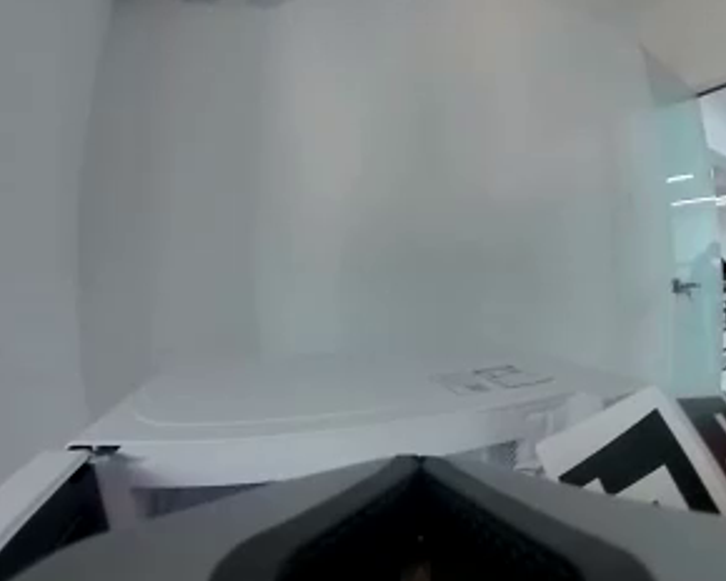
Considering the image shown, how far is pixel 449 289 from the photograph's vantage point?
122.8 centimetres

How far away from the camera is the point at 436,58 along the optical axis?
1235mm

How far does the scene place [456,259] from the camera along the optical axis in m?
1.238

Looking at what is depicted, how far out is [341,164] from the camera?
1.139 metres

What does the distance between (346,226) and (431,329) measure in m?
0.427

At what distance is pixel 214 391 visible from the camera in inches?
12.68

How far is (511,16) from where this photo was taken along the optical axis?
1347 millimetres

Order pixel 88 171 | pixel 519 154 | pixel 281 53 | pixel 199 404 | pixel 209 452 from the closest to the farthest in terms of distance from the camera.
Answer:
pixel 209 452 → pixel 199 404 → pixel 88 171 → pixel 281 53 → pixel 519 154

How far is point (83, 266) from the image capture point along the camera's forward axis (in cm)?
95.1

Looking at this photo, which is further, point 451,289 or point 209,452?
point 451,289

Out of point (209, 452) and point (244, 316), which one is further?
point (244, 316)

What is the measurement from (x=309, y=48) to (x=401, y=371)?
1.170 metres

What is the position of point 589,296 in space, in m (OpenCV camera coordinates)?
(0.945, 0.035, 1.411)

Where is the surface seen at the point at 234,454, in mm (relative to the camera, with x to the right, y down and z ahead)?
(-80, 100, 222)

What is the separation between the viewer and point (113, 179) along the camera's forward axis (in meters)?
0.970

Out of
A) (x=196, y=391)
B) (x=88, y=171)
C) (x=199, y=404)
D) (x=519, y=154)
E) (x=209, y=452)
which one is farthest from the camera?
(x=519, y=154)

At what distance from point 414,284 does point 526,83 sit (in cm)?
99.7

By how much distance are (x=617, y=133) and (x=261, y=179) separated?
1641mm

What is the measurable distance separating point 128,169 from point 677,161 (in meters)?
2.571

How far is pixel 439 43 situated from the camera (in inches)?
48.85

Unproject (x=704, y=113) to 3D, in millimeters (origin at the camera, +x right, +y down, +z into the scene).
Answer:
(2437, -1276, 1903)

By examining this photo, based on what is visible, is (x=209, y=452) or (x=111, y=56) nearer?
(x=209, y=452)

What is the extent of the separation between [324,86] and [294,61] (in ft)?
0.425
